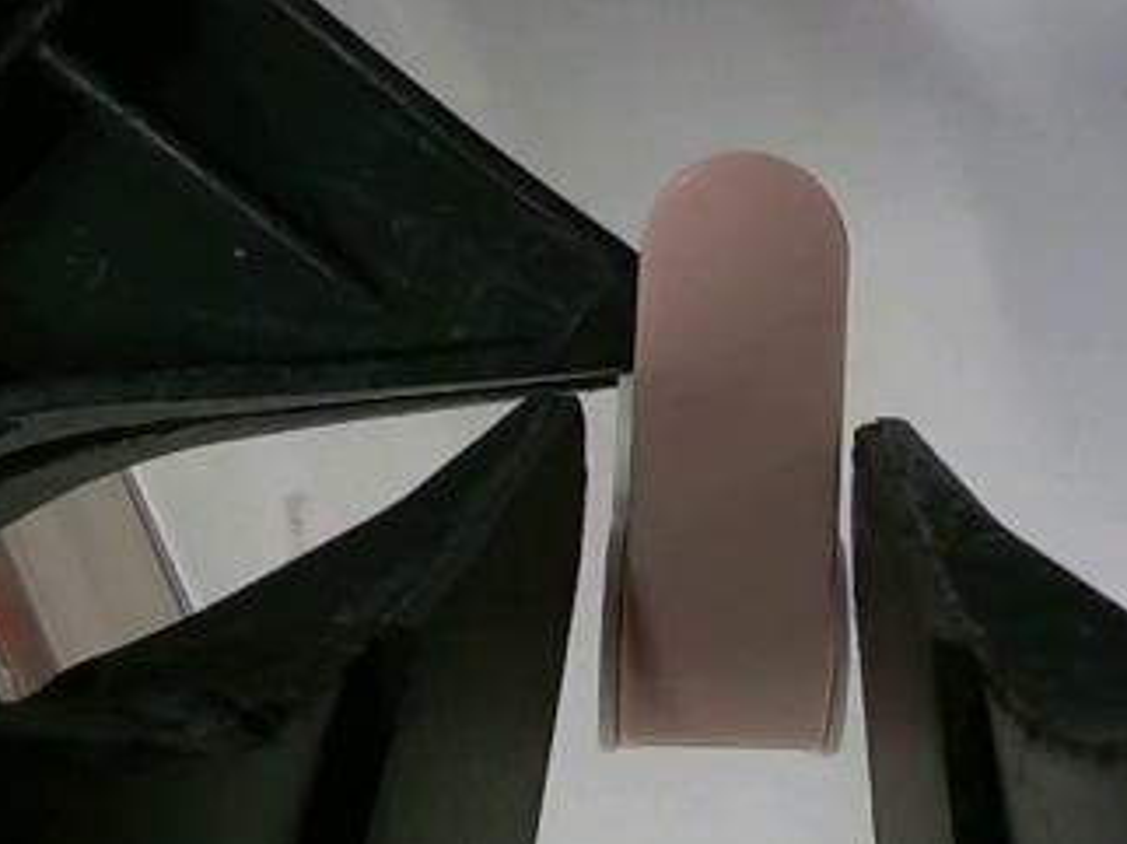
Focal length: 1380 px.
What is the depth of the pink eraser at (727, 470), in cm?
14.6
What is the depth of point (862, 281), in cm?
31.3
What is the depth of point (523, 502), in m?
0.118
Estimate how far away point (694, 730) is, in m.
0.145
